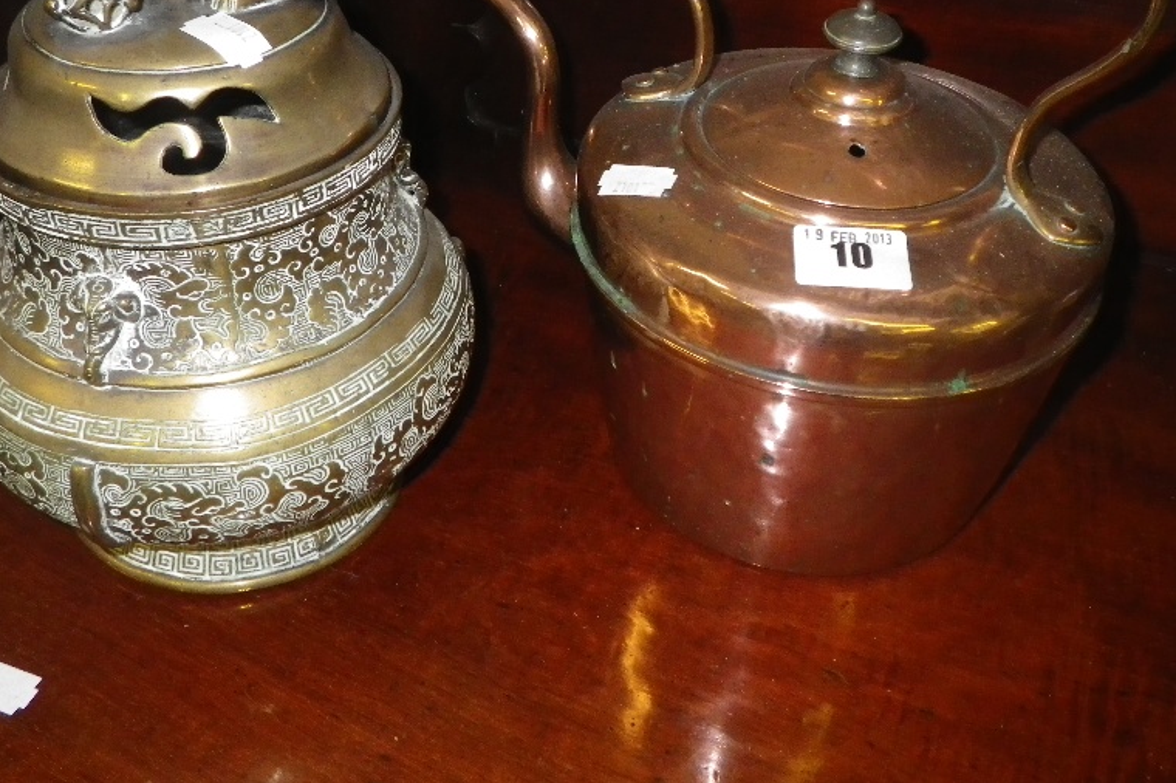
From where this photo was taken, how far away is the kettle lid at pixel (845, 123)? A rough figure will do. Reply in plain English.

I'd estimate 0.61 metres.

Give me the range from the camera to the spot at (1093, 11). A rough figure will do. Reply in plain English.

0.74 metres or so.

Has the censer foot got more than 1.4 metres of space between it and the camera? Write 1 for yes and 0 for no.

0

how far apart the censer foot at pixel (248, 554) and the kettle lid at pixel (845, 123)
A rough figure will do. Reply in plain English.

Somewhere around 0.28 metres.

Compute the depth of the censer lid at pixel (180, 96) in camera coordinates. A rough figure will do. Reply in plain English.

Roughly 0.55 metres.

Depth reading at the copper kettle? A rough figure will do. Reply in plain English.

Roughly 0.58 metres.

